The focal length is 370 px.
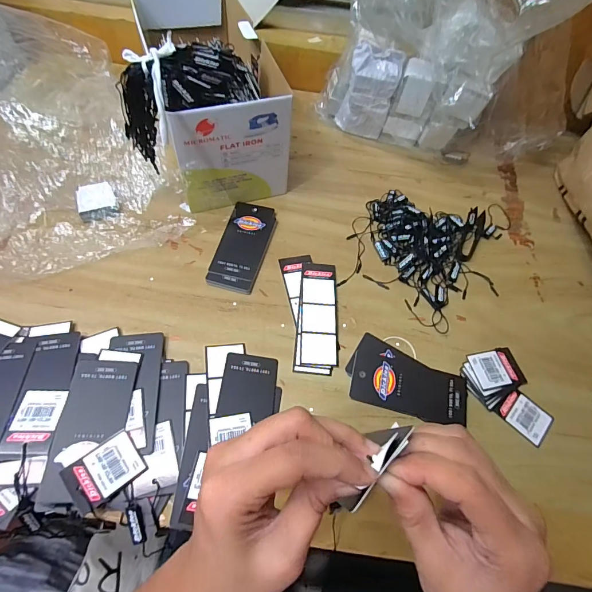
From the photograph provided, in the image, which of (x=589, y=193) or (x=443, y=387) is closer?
(x=443, y=387)

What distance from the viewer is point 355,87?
0.477 meters

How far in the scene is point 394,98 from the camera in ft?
1.575

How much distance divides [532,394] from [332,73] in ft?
1.595

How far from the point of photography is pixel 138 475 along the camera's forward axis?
0.291 meters

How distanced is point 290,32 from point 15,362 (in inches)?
22.69

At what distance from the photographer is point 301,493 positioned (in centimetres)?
17.4

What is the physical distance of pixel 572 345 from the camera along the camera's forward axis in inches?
15.37

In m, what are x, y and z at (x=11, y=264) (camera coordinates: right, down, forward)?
(-0.302, -0.034, 0.388)

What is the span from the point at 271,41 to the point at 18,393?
55.7 cm

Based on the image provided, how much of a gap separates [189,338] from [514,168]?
20.46 inches

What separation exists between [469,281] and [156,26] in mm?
524

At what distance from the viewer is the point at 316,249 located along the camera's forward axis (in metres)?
0.432

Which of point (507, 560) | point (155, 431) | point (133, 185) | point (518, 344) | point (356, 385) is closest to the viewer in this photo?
point (507, 560)

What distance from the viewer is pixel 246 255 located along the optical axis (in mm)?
411

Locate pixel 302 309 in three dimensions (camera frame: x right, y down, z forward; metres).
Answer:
(0.007, 0.014, 0.384)

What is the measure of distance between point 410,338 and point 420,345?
0.49 inches

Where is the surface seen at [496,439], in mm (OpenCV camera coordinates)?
(182, 130, 335)

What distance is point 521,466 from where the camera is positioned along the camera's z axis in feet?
1.064

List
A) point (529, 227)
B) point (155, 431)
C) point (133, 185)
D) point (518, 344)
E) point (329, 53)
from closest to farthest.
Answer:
1. point (155, 431)
2. point (518, 344)
3. point (133, 185)
4. point (529, 227)
5. point (329, 53)

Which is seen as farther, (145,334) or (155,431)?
(145,334)

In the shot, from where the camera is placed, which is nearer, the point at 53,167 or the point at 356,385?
the point at 356,385

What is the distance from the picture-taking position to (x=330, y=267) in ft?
1.373
